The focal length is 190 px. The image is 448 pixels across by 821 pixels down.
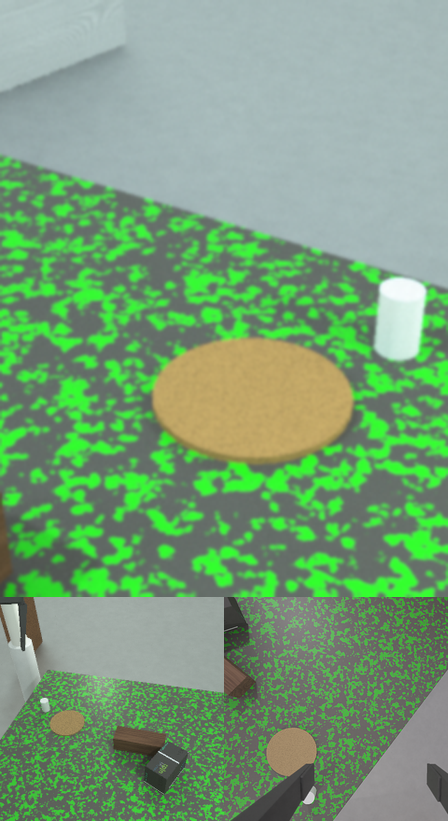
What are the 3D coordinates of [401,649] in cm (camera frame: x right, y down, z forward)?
(15.8, -14.3, 43.9)

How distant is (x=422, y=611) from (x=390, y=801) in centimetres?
115.8

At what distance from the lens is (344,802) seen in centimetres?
41.1

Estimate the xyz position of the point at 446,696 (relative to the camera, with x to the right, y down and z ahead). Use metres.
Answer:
(0.798, -0.094, 1.265)

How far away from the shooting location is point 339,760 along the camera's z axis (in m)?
0.418

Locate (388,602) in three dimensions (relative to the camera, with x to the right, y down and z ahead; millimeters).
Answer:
(129, -263, 448)

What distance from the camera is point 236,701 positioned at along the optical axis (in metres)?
0.427

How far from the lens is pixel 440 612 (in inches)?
17.60

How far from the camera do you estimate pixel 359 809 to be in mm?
1204

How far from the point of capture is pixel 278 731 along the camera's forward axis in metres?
0.423

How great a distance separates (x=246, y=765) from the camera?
417 mm

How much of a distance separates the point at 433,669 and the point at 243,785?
1.612 feet

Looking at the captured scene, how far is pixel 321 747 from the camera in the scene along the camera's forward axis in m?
0.420

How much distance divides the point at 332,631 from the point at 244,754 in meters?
0.320

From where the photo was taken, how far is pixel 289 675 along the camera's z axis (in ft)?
1.418

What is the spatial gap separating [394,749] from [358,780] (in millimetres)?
897
